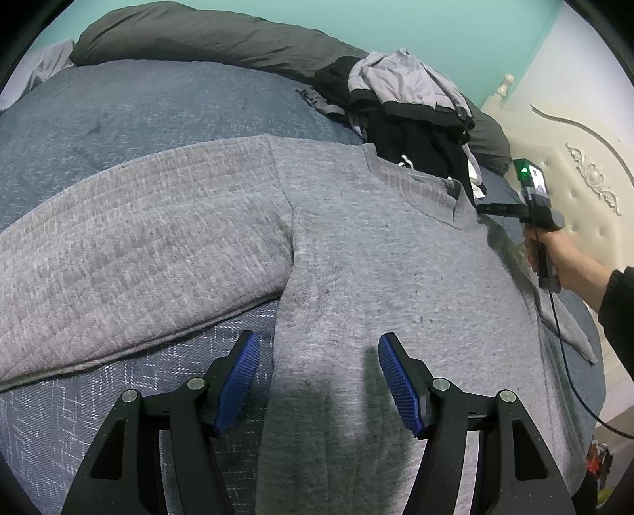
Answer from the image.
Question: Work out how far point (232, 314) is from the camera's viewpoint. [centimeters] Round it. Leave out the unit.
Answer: 13

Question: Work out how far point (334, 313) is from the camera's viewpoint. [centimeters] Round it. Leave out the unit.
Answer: 14

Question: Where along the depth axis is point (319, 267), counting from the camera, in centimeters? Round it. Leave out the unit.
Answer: 15

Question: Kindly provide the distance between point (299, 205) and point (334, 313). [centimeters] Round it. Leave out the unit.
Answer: 9

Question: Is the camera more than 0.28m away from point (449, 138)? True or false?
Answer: true

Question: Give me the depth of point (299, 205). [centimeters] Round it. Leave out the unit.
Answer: 18

